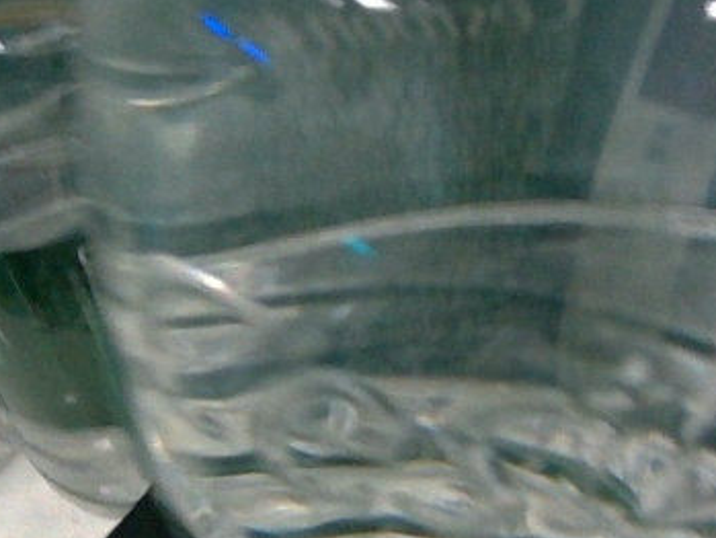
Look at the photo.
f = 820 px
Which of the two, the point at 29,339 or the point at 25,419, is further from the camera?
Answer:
the point at 25,419
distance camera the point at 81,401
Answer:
roughly 15 centimetres
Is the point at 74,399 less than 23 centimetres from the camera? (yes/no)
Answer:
yes
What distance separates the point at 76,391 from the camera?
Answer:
roughly 14 centimetres
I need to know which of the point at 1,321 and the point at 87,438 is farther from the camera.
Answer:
the point at 87,438
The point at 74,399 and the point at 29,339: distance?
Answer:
roughly 2 centimetres
